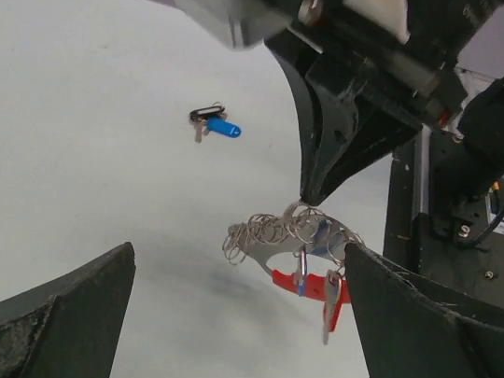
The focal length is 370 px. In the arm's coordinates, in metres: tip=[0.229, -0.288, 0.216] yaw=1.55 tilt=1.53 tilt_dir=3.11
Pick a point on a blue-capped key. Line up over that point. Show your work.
Blue-capped key: pixel (217, 125)
Going straight down, the gripper lands at: (213, 373)
Error right in the image ≈ -0.008 m
Error up in the image ≈ 0.307 m
Image right, in the arm's axes = (cos(yaw), sin(yaw)) = (cos(1.55), sin(1.55)) = (0.021, 1.000)
Image up, in the arm's axes = (-sin(yaw), cos(yaw)) = (-1.000, 0.021)
Move = error right × image right + error up × image up = -0.008 × (0.021, 1.000) + 0.307 × (-1.000, 0.021) = (-0.307, -0.002) m
New position = tip + move = (0.229, -0.288) + (-0.307, -0.002) = (-0.078, -0.290) m
Distance to move = √((-0.307)² + (-0.002)²) = 0.307 m
Already lined up (within 0.02 m)? 0.307 ≥ 0.02, so no
